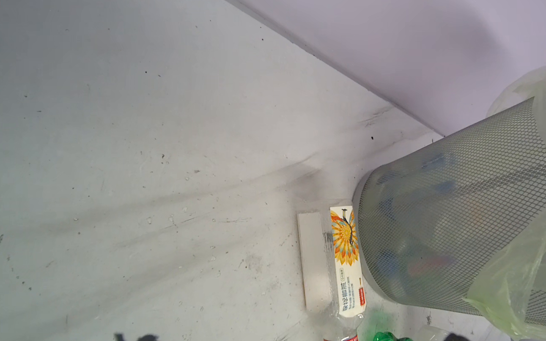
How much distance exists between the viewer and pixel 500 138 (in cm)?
25.8

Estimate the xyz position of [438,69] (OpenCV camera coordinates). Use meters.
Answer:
(0.306, -0.174, 0.501)

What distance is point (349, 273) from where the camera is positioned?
0.303m

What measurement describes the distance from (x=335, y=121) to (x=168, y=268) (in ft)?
1.016

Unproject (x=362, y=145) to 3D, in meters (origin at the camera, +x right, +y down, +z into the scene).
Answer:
(0.154, -0.040, 0.474)

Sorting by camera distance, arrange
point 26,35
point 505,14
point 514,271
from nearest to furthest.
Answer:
1. point 514,271
2. point 26,35
3. point 505,14

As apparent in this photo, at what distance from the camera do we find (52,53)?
28.2 centimetres

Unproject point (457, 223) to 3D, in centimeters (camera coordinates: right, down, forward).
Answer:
(19.3, 5.1, 27.4)

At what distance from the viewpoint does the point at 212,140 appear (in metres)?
0.336

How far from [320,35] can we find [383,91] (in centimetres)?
18.4

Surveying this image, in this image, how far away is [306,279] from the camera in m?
0.350

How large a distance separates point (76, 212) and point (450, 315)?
1.944 feet

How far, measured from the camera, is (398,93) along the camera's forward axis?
0.566 m

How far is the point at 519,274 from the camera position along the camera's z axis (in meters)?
0.214

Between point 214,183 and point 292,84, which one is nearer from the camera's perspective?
point 214,183

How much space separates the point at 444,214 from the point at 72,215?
1.154 ft

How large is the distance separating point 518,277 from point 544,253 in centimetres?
3.0

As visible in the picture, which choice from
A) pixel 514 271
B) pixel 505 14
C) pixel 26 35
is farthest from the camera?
pixel 505 14

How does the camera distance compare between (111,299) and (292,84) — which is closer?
(111,299)

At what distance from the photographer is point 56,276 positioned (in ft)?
0.785

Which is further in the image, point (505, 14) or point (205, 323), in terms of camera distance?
point (505, 14)

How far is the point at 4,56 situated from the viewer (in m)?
0.265

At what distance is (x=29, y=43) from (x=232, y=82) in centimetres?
18.2
